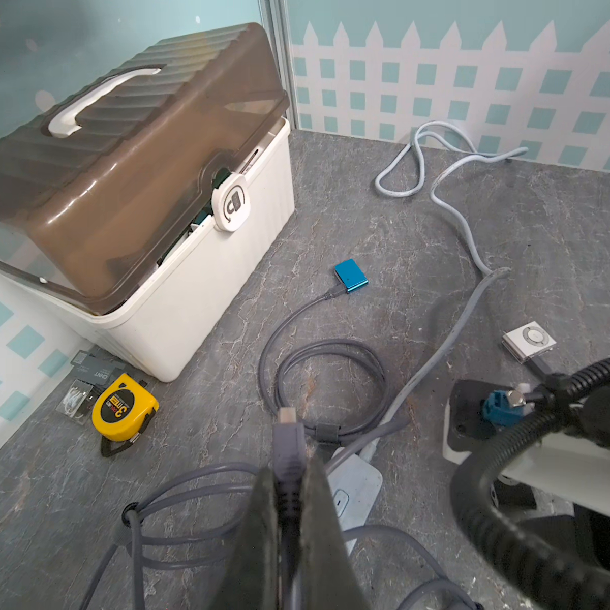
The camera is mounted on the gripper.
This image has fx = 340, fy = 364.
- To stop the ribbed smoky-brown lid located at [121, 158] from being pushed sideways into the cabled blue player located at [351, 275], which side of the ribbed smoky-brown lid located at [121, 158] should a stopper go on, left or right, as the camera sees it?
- right
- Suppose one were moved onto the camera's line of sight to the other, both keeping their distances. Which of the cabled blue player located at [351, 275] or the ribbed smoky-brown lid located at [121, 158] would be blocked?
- the cabled blue player
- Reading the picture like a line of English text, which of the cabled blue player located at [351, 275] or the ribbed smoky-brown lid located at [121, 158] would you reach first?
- the ribbed smoky-brown lid
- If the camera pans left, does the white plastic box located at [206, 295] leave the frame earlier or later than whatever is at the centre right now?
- later
